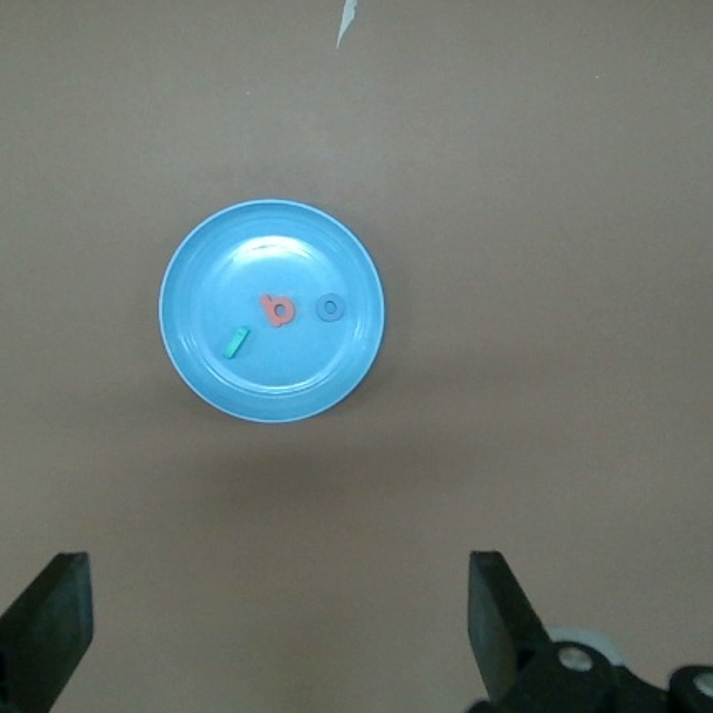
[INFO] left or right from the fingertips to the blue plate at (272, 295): Left
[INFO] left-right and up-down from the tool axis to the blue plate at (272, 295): Left: 4 cm; up: 5 cm
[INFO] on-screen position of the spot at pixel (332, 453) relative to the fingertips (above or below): Above
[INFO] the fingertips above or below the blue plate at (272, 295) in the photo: Below
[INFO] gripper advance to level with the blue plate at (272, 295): 42 cm
